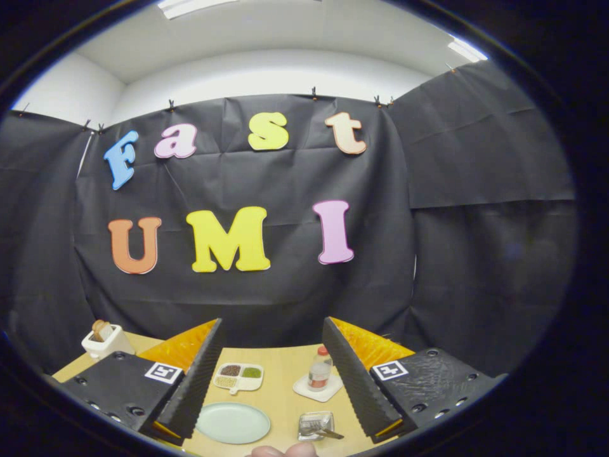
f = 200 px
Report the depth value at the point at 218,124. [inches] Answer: Depth: 32.1 in.
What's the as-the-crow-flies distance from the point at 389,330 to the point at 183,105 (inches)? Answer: Close to 71.1 in.
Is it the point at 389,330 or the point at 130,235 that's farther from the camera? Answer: Probably the point at 389,330.
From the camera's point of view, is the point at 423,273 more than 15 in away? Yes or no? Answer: Yes
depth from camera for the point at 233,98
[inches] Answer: 32.7 in, roughly.
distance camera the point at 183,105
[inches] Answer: The camera is 30.5 in from the point at 183,105.
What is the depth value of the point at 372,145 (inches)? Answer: 36.8 in.
